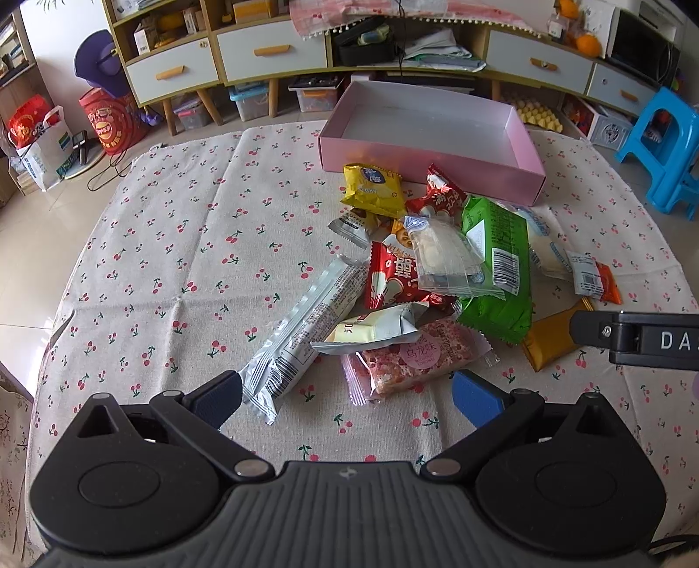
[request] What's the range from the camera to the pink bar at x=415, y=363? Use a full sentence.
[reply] Along the camera's viewing axis, the pink bar at x=415, y=363 is 204 millimeters out.
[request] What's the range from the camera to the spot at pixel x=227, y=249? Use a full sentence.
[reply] Along the camera's viewing axis, the spot at pixel x=227, y=249 is 298 millimeters out.
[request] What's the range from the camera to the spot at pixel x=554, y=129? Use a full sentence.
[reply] Along the camera's viewing axis, the spot at pixel x=554, y=129 is 1002 millimeters out.
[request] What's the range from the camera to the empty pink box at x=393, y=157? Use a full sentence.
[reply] Along the camera's viewing axis, the empty pink box at x=393, y=157 is 316 millimeters out.
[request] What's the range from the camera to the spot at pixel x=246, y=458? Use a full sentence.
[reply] Along the camera's viewing axis, the spot at pixel x=246, y=458 is 64 millimeters out.
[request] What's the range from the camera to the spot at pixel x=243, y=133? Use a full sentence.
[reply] Along the camera's viewing axis, the spot at pixel x=243, y=133 is 421 millimeters out.
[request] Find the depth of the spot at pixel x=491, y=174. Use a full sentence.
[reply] The distance between the lens and the spot at pixel x=491, y=174 is 303 millimeters.
